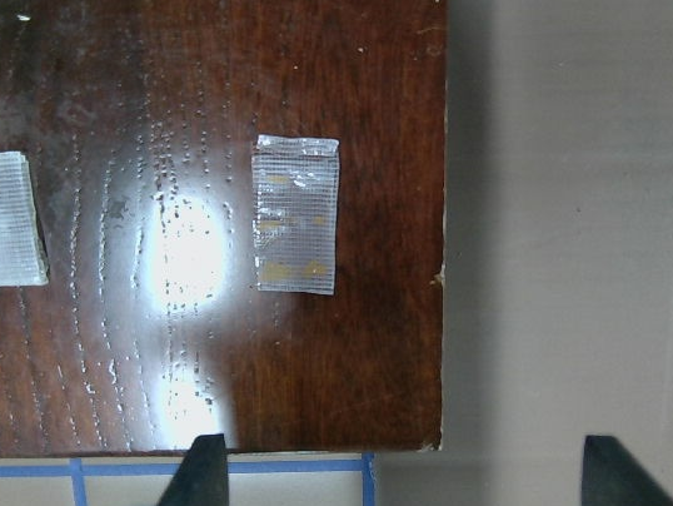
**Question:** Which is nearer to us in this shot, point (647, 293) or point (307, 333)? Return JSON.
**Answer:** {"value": "point (307, 333)"}

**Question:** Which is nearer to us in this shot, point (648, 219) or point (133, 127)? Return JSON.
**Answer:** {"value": "point (133, 127)"}

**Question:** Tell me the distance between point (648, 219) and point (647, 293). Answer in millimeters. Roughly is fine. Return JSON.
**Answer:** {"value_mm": 57}

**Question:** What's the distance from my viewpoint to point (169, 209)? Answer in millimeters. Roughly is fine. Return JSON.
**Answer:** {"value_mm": 226}

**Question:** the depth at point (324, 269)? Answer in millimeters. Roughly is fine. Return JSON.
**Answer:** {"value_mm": 229}

